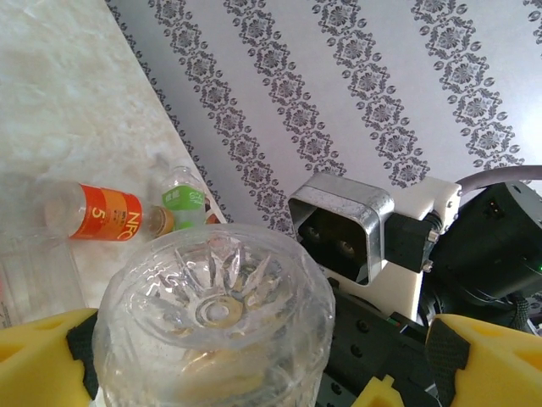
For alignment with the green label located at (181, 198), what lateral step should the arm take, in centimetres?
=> left: 12.2
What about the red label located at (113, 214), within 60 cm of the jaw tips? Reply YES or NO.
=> YES
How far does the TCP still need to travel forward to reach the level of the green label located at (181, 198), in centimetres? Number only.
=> 36.0
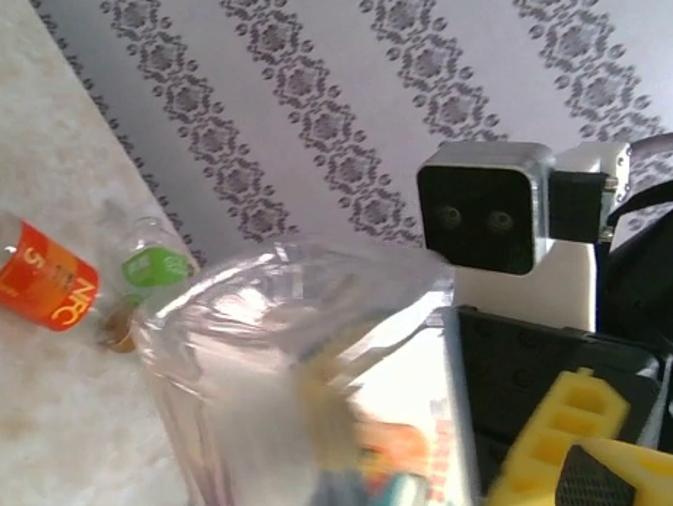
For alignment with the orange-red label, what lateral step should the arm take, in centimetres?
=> left: 15.5
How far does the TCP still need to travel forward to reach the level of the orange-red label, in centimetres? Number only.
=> 27.3
